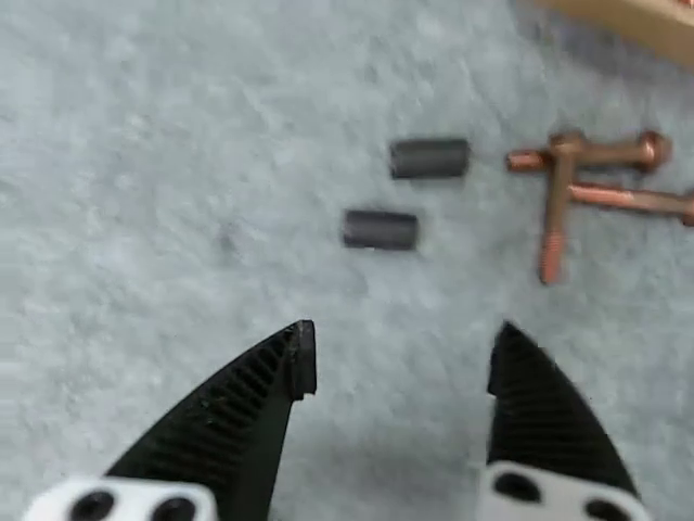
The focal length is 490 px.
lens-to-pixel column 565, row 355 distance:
26.5 centimeters
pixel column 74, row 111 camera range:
21.8 centimeters
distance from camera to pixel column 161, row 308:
23.9 centimeters
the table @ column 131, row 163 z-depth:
22.4 centimeters
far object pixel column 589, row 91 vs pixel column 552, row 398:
pixel column 589, row 91
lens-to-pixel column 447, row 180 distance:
23.9 centimeters
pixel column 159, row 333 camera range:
24.2 centimeters
